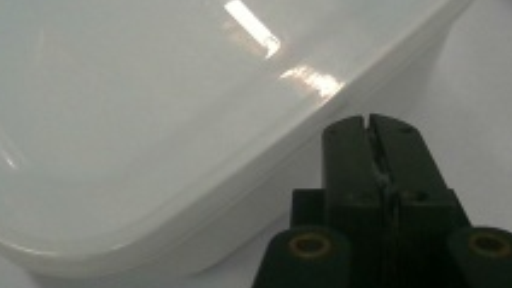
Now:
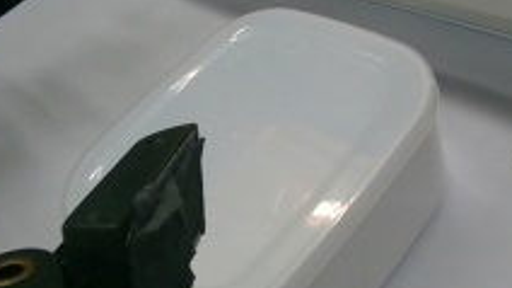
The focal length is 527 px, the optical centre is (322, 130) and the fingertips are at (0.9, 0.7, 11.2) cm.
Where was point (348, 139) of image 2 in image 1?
out of view
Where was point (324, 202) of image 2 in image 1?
[296, 73]
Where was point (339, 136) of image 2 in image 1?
out of view
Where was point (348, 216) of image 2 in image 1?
[329, 108]
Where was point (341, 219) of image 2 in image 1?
[320, 109]
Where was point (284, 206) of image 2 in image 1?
[231, 56]
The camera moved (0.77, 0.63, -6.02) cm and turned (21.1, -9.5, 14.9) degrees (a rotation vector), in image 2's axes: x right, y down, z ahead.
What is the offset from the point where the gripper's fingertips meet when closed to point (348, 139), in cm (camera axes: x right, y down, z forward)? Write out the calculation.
Match in image 1: out of view, so can't triangulate
Depth ≈ 17.1 cm
Right of the camera = (x - centre x) · depth / focal length = (348 - 322) · 17.1 / 527 = 0.8 cm
Down from the camera = (y - centre y) · depth / focal length = (139 - 130) · 17.1 / 527 = 0.3 cm
From the fingertips = (right, down, depth) - fingertips = (0.8, 0.3, 17.1) - (0.9, 0.7, 11.2) = (-0.1, -0.4, 5.9) cm
Between the fingers? no
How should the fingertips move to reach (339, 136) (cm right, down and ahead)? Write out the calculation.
Match in image 1: out of view, so can't triangulate
Depth ≈ 17.4 cm
Right of the camera = (x - centre x) · depth / focal length = (339 - 322) · 17.4 / 527 = 0.6 cm
Down from the camera = (y - centre y) · depth / focal length = (136 - 130) · 17.4 / 527 = 0.2 cm
From the fingertips = (right, down, depth) - fingertips = (0.6, 0.2, 17.4) - (0.9, 0.7, 11.2) = (-0.3, -0.5, 6.2) cm
Between the fingers? no
